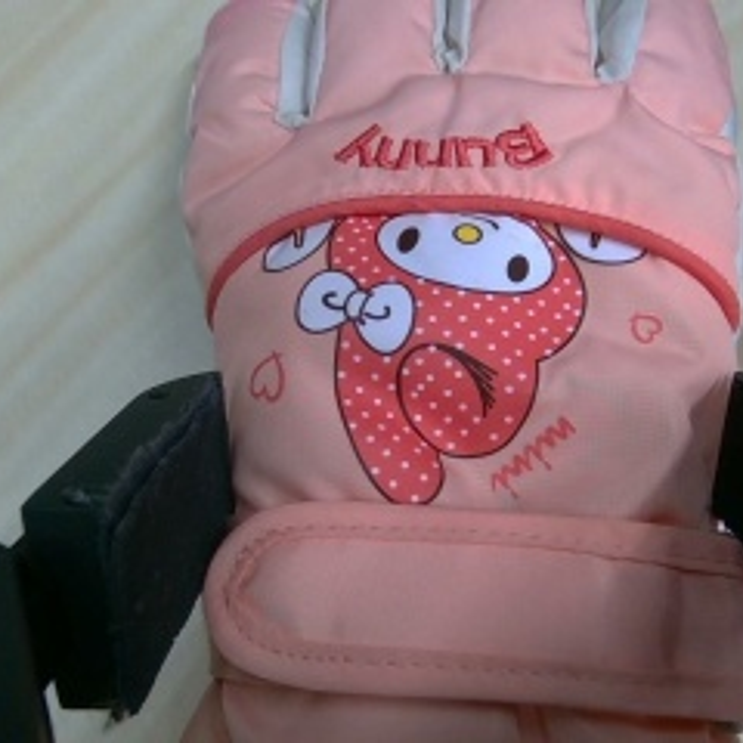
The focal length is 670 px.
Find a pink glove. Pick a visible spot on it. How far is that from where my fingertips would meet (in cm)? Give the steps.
Where the fingertips would meet: pixel (476, 410), depth ≈ 11.2 cm
Pink glove: pixel (462, 199), depth ≈ 9.4 cm
Ahead = object depth - fingertip depth = 9.4 - 11.2 = -1.8 cm
Right of the fingertips ≈ -0.4 cm
Down from the fingertips ≈ -3.0 cm
Total distance = √(ahead² + right² + down²) = √((-1.8)² + (-0.4)² + (-3.0)²) = 3.5 cm
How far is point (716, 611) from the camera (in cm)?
8.1
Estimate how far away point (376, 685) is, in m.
0.078
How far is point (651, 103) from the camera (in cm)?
10.4
